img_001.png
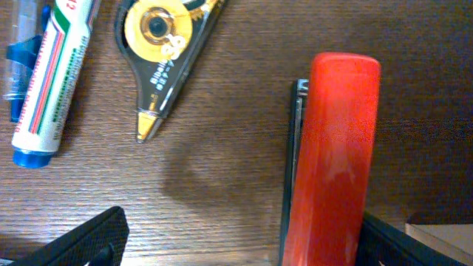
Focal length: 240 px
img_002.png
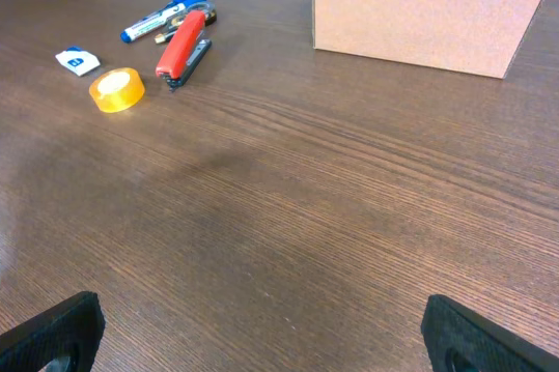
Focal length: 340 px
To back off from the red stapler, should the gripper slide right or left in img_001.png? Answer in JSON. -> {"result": "left"}
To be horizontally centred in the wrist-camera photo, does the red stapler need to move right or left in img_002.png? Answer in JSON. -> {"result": "right"}
